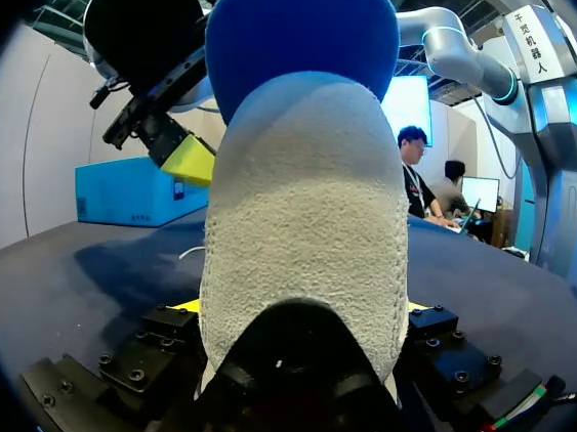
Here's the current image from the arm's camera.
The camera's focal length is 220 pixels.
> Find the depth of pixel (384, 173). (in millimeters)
62 mm
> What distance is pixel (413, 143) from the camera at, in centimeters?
120.5 cm
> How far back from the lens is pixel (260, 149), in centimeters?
6.3 cm
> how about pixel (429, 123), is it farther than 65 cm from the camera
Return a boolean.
true
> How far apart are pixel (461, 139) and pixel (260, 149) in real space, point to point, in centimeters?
304.7 cm
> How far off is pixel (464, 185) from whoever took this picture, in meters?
1.920 m
